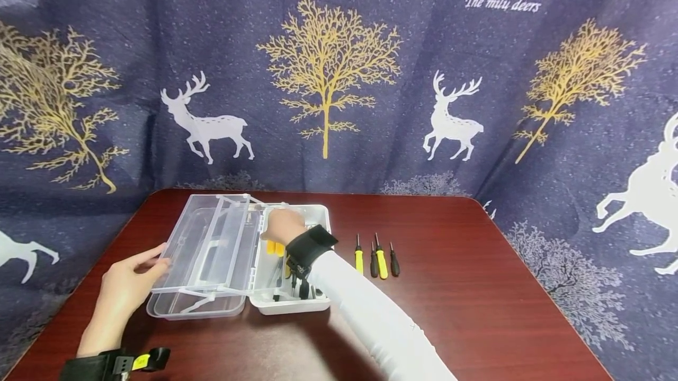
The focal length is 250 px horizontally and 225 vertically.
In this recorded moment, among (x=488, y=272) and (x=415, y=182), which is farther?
(x=415, y=182)

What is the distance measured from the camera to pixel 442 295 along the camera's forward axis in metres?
0.547

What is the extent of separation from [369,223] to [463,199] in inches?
14.61

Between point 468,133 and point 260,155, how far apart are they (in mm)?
565

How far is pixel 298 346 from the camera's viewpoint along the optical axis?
44.3cm

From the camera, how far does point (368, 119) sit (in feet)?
2.033

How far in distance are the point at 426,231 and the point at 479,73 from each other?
45.1 cm

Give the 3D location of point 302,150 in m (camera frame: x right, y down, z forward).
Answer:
(-0.102, -0.122, 0.671)

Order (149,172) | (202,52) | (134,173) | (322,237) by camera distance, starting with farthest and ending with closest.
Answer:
(149,172) > (134,173) > (202,52) > (322,237)

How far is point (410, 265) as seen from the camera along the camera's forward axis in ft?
1.949

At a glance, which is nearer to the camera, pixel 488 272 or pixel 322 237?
pixel 322 237

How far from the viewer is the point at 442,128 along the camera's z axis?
66.4cm

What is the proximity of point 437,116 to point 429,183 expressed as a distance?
243 mm

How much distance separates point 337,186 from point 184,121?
433 mm

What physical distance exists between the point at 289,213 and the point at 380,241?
278mm

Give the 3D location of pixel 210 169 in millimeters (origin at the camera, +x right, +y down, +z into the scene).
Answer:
(-356, -66, 677)

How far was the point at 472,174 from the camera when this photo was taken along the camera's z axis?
2.522 feet

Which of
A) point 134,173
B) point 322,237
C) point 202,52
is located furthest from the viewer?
point 134,173

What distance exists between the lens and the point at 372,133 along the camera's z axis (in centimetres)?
64.2

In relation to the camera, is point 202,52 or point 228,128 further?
point 228,128

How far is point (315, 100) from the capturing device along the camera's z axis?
0.580 m

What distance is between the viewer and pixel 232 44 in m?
0.489

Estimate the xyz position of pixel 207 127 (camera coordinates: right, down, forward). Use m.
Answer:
(-0.312, -0.165, 0.583)
